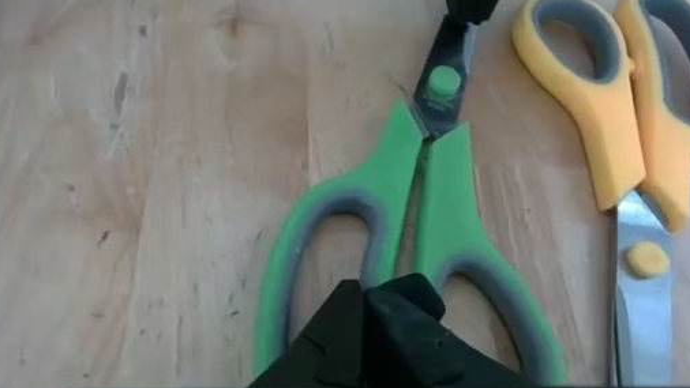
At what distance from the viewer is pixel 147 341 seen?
67 millimetres

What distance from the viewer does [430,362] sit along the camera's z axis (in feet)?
0.211

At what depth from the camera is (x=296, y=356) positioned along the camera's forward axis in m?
0.066

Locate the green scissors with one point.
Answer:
(423, 226)

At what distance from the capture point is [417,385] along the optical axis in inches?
2.43
